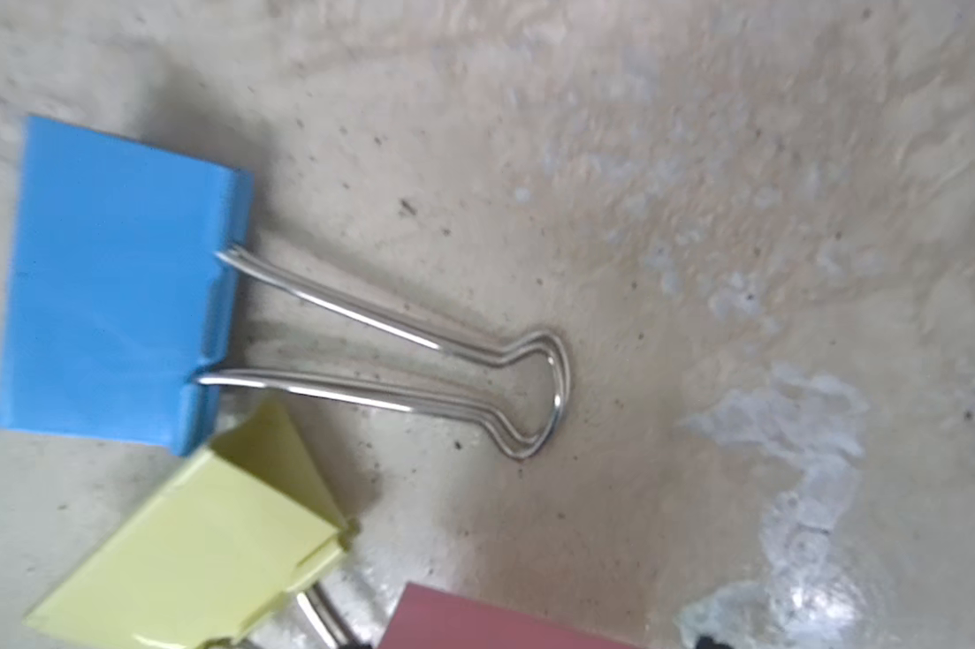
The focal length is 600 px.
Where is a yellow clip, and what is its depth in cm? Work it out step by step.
Location: (235, 535)
Endpoints: (97, 648), (314, 467)
Size in pixels = sqrt((314 - 97)^2 + (648 - 467)^2) = 283 px
True size: about 5.2 cm
Depth = focal length * true size / size in pixels = 600 * 5.2 / 283 = 11.0 cm
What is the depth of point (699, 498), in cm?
11.4
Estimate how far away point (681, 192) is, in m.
0.107
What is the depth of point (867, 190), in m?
0.103
